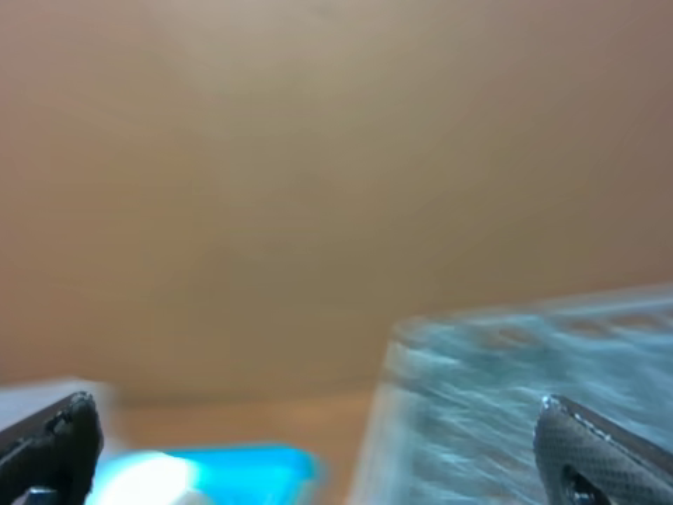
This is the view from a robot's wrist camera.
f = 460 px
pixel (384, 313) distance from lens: 644 mm
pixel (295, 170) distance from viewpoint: 630 mm
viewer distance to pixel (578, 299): 572 mm
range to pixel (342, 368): 682 mm
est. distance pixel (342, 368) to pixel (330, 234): 203 mm
